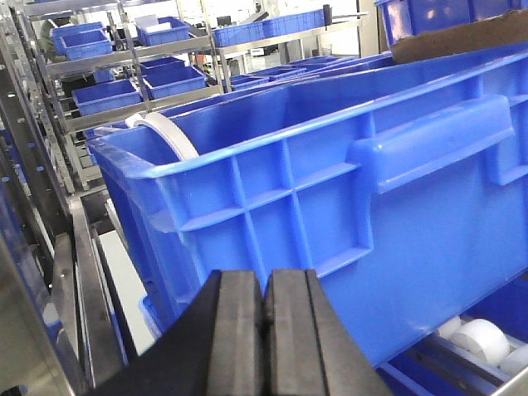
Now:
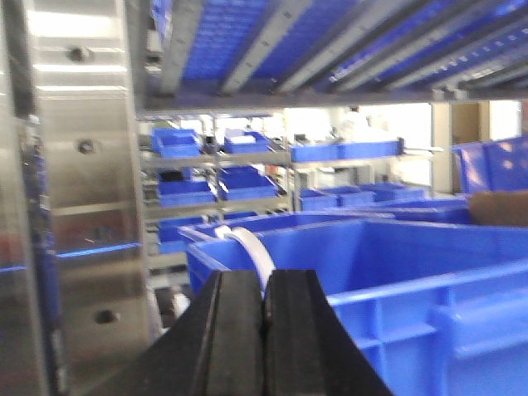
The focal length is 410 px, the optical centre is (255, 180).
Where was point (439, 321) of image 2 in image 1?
[359, 157]
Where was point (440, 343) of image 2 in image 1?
[361, 180]
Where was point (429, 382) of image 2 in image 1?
[354, 225]
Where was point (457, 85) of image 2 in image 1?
out of view
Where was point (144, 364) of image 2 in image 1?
on the gripper
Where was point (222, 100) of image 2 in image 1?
out of view
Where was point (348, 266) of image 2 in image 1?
hidden
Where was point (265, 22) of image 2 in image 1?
out of view
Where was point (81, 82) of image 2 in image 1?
out of view
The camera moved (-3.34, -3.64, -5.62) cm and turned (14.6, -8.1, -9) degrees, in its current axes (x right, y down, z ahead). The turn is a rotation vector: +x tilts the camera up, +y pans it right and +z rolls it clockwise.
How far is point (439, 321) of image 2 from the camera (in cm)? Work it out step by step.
Same point in image 1: (359, 157)
Lens distortion: small
Corrected for the turn = (359, 157) rotated by (-14.6, 8.1, 9) degrees = (421, 287)
Disparity in y = 287 - 321 = -34 px
Pixels from centre = 287 - 180 = 107 px
Depth = (focal length × move down - pixels from centre × move ahead) / disparity = (410 × (-3.64) - 107 × (-5.62)) / (-34) = (-1492.4 - (-601.34)) / (-34) = -891.06 / (-34) = 26.2 cm
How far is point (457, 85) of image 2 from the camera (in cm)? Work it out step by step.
Same point in image 1: out of view, so can't triangulate
Estimated depth ≈ 119.6 cm
